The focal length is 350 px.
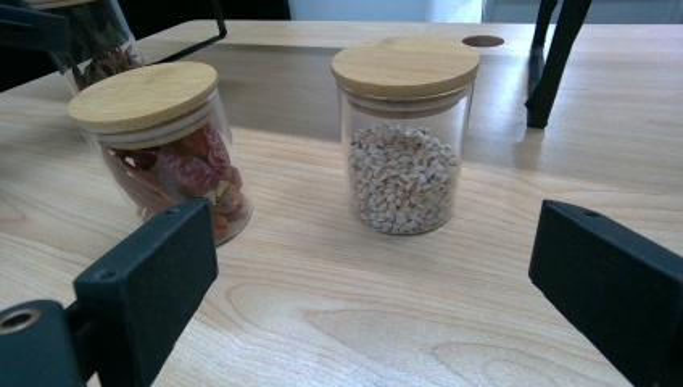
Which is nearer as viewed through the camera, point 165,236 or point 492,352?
point 165,236

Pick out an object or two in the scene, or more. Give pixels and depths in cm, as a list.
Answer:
- chilli jar [165,152]: 16.6 cm
- desk [403,321]: 16.1 cm
- grain jar [403,152]: 16.9 cm

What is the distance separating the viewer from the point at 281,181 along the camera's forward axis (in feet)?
0.827

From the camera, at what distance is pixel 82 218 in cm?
23.6

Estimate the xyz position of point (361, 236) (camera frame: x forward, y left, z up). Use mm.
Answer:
(206, -12, -25)

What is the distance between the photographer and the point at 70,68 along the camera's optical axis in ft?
0.946

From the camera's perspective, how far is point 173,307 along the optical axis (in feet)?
0.240

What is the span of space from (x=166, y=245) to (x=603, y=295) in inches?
3.56

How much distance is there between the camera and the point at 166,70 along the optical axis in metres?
0.189

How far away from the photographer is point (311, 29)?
1.878 feet

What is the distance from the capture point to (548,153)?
25.7 centimetres

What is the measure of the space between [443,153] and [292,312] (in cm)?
10.7

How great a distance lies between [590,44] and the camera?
1.399 ft

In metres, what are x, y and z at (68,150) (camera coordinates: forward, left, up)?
(0.312, 0.245, 0.039)

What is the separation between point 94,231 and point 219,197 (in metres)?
0.101

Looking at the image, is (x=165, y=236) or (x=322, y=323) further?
(x=322, y=323)

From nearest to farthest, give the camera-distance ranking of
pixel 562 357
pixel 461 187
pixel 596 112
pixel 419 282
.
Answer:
pixel 562 357 < pixel 419 282 < pixel 461 187 < pixel 596 112

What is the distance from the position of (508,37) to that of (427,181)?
1.297 ft
